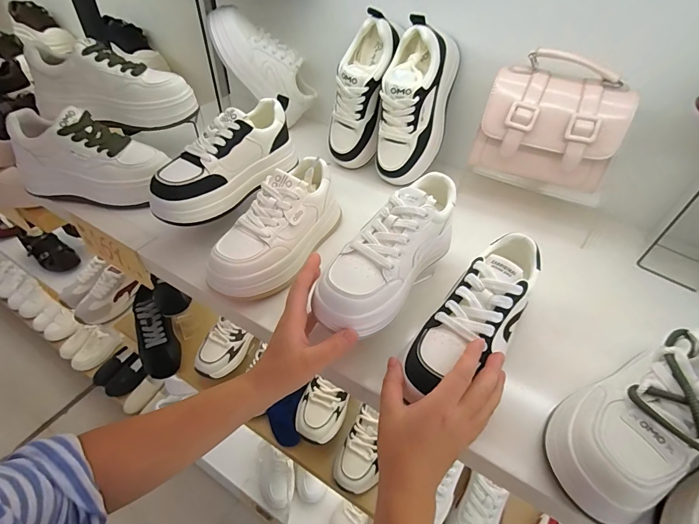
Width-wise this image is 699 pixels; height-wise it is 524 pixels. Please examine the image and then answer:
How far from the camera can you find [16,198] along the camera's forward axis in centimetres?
72.6

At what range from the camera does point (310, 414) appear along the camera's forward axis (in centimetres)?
68.0

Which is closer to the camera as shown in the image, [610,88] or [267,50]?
[610,88]

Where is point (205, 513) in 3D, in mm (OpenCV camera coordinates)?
(-501, 876, 1271)

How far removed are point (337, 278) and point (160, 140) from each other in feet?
1.664

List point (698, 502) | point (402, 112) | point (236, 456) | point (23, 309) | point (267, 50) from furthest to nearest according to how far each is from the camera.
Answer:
point (23, 309) > point (236, 456) > point (267, 50) > point (402, 112) > point (698, 502)

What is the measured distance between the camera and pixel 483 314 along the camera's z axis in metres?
0.372

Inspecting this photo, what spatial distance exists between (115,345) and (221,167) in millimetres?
1364

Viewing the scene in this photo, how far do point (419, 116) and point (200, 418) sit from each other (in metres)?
0.501

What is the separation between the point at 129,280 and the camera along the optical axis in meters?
1.011

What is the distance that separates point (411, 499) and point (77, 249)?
1.353 meters

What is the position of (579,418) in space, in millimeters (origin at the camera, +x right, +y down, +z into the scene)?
(216, 147, 342)

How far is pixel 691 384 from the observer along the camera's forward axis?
1.017 feet

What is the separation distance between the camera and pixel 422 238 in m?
0.401

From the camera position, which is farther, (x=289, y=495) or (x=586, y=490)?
(x=289, y=495)

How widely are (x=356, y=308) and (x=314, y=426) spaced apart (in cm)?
40.2

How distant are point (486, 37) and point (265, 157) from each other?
1.525ft

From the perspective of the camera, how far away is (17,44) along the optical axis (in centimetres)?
112.1

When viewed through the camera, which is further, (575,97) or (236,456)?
(236,456)

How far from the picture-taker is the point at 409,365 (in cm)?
37.9

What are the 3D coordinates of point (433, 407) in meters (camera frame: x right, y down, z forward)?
(0.074, 0.128, 0.322)

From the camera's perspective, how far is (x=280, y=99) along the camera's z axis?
560 millimetres

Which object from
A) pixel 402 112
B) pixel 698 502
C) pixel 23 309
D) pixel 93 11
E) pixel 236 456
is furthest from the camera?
pixel 23 309
